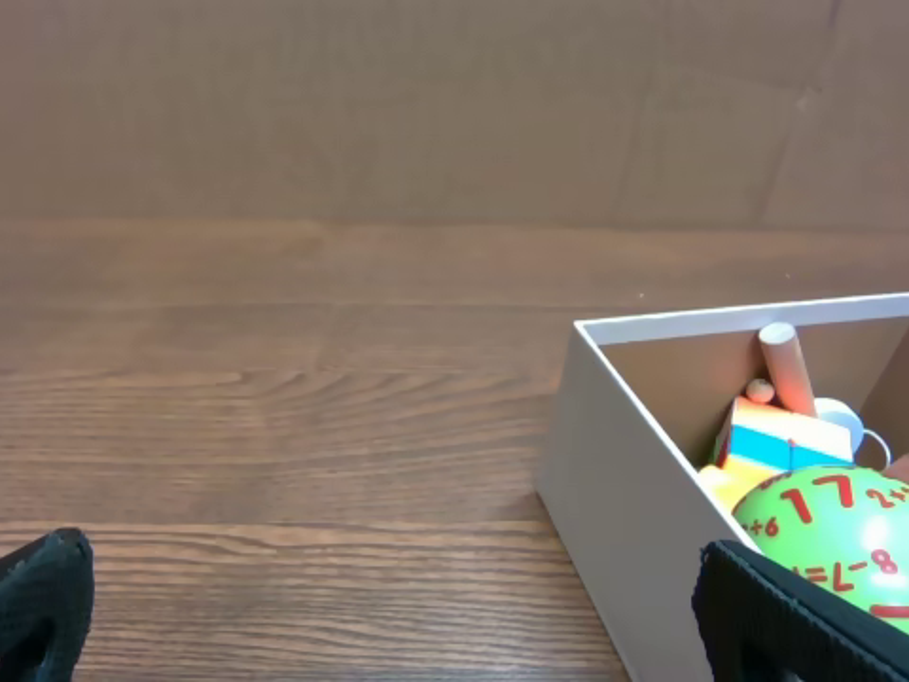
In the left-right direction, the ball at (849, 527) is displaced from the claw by 12.5 centimetres to the right.
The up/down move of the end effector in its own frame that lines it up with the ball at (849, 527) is 4.8 centimetres down.
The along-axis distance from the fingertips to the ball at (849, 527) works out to 5.8 centimetres.
